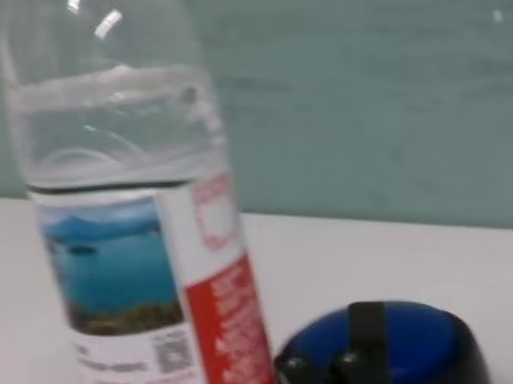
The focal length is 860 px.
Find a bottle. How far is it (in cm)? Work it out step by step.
Pixel: (115, 119)
Edges: (35, 204), (226, 156)
Size in pixels = sqrt((226 - 35)^2 + (204 - 156)^2) = 197 px
Real size: about 5.9 cm
Depth = focal length * real size / size in pixels = 860 * 5.9 / 197 = 25.8 cm
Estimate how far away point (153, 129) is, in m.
0.252
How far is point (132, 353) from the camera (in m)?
0.262
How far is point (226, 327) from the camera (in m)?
0.271
